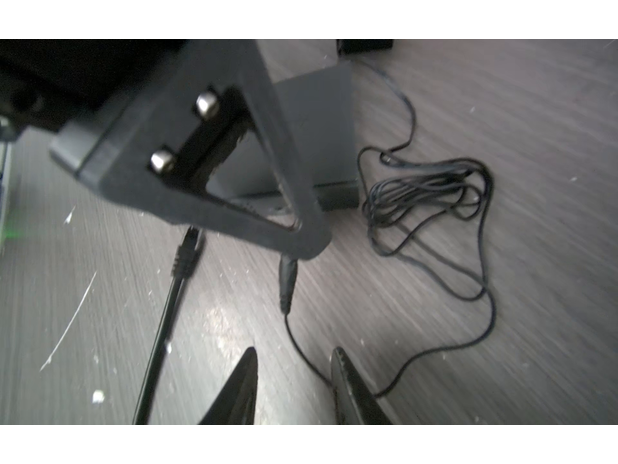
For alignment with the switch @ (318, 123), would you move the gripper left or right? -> right
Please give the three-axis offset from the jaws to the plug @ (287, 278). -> It's 0.3 centimetres to the left, 2.7 centimetres up and 1.7 centimetres forward.
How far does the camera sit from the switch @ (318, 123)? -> It's roughly 14.7 centimetres from the lens.
